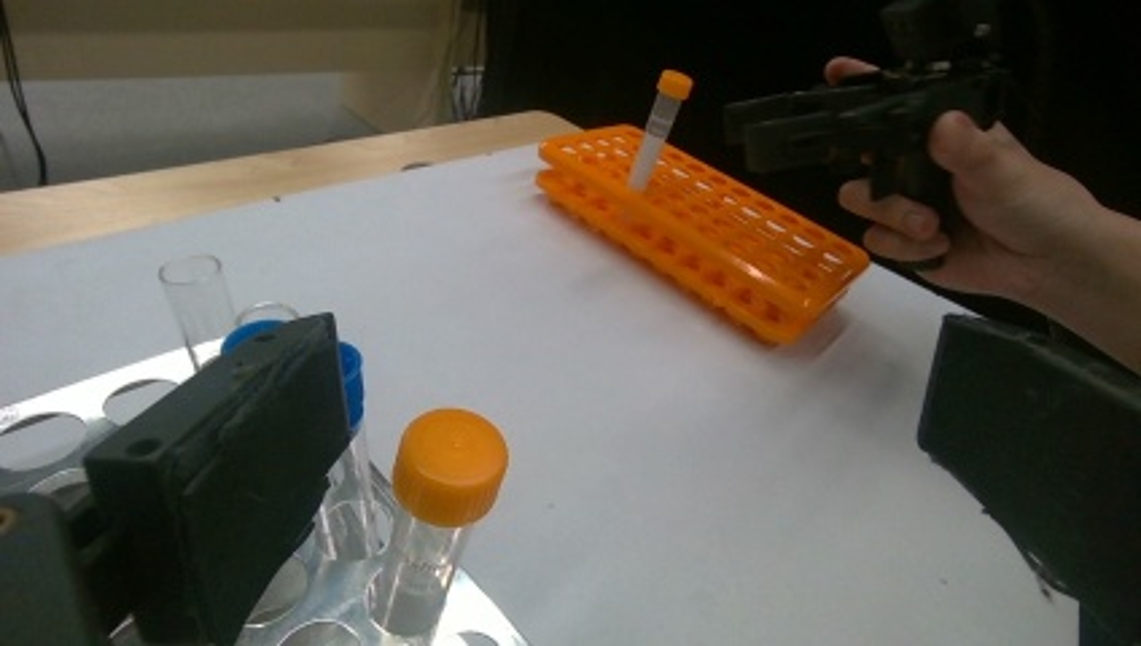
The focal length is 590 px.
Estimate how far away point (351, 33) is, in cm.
153.4
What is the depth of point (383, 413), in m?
0.273
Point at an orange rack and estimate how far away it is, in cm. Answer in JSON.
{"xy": [762, 262], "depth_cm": 38.7}
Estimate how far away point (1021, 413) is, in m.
0.076
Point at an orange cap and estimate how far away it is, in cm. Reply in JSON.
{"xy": [450, 467], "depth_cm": 10.5}
